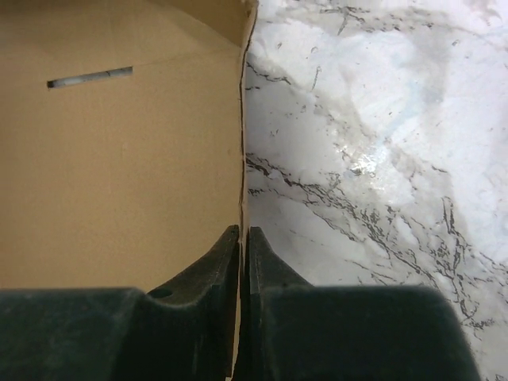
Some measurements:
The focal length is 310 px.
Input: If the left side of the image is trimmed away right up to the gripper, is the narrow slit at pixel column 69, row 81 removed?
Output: yes
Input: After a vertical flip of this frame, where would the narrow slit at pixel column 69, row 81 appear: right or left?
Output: left
